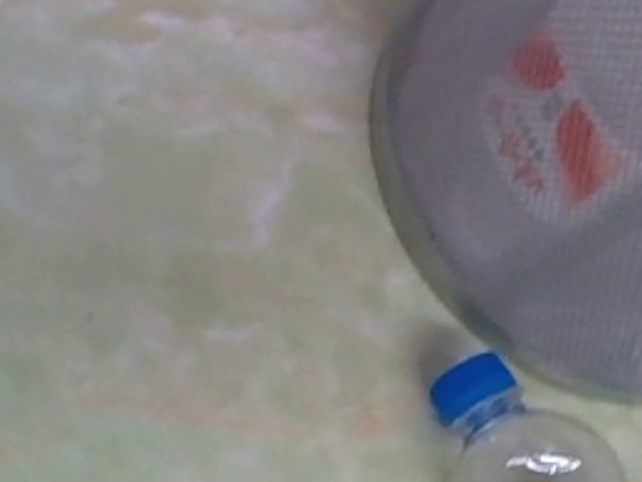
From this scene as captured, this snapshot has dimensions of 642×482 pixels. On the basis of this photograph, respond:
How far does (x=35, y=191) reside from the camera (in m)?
0.337

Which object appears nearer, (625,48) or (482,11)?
(625,48)

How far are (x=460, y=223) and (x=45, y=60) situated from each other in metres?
0.154

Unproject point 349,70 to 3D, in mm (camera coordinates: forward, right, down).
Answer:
(412, 13, -69)

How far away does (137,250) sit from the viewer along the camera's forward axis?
0.341m

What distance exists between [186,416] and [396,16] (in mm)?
208

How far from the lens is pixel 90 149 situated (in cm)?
35.1

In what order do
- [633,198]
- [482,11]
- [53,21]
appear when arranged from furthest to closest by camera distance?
[53,21] → [482,11] → [633,198]

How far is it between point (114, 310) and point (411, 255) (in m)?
0.116

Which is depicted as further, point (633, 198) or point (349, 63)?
point (349, 63)

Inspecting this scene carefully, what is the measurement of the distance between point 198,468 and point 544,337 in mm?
136

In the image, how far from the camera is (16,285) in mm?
320

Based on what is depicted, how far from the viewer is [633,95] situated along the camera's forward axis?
0.878ft

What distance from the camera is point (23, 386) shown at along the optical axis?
0.307 meters

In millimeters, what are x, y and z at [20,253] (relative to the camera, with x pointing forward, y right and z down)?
(325, -93, 5)

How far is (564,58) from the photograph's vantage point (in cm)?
28.7

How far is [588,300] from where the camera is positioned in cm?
33.0

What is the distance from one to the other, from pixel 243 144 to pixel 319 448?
0.387 feet

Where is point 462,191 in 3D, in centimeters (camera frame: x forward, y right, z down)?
(34.7, 5.1, -1.7)

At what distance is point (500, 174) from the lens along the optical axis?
1.071ft

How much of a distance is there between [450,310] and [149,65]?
5.62 inches

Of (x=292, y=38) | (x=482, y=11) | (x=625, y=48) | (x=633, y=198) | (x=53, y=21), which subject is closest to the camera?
(x=625, y=48)

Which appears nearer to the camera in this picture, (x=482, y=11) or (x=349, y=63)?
(x=482, y=11)
